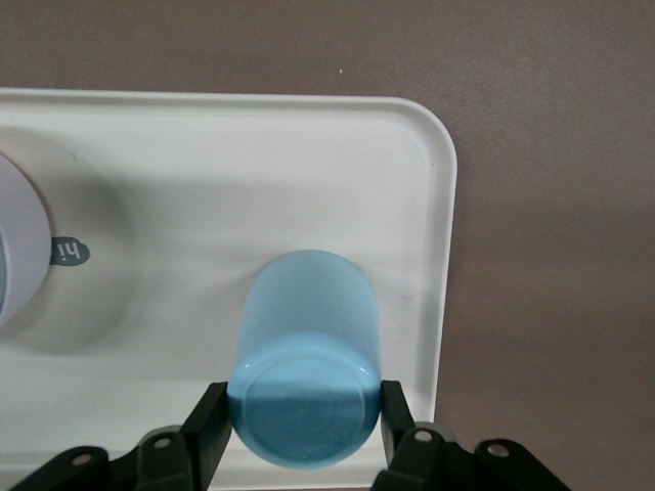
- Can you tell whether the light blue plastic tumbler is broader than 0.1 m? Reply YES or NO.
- NO.
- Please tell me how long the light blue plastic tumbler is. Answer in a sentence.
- It's about 0.100 m long.
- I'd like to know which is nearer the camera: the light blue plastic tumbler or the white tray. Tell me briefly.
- The light blue plastic tumbler, I think.
